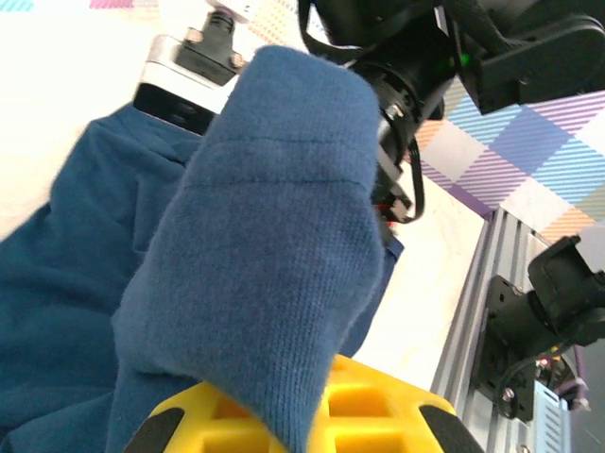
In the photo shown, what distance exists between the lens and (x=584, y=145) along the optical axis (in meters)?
0.582

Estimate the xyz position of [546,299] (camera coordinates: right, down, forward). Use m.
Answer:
(0.253, 0.073, 0.373)

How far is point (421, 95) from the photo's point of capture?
0.648 ft

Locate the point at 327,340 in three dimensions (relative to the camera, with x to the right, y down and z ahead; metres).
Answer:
(0.005, 0.019, 0.061)

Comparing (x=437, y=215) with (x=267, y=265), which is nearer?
(x=267, y=265)

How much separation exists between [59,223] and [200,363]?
30.7 centimetres

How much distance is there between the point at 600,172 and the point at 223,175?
72.3 cm

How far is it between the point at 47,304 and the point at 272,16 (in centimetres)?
66.3

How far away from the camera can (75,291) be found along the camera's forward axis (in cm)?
27.5

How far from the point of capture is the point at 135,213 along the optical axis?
34.0 cm

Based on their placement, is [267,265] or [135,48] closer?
[267,265]

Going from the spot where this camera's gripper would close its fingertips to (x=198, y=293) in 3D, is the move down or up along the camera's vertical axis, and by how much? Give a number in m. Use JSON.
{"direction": "up", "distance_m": 0.023}

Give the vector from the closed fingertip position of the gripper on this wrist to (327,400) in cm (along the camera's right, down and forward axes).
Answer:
(0.5, -0.4, -2.5)

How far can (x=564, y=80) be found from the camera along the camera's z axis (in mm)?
175

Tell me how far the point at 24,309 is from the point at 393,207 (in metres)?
0.257

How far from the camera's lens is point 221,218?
2.70 inches

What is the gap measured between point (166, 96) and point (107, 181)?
23.4 cm

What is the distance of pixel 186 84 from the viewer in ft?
0.514

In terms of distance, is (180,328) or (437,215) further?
(437,215)

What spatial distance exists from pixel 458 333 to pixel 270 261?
429 mm

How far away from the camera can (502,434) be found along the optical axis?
0.362 m

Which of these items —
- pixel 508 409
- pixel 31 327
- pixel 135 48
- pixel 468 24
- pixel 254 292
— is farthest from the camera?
pixel 135 48

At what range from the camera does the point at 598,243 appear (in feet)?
1.139

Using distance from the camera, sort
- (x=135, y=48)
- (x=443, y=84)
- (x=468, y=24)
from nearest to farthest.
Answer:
(x=468, y=24) → (x=443, y=84) → (x=135, y=48)

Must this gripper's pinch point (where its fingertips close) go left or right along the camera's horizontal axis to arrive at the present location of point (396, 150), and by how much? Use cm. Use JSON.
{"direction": "right", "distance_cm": 5.1}

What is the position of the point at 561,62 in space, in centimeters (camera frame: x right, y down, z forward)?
(12.2, -7.6, 16.9)

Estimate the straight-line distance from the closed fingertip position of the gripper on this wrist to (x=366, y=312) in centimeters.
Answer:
30.7
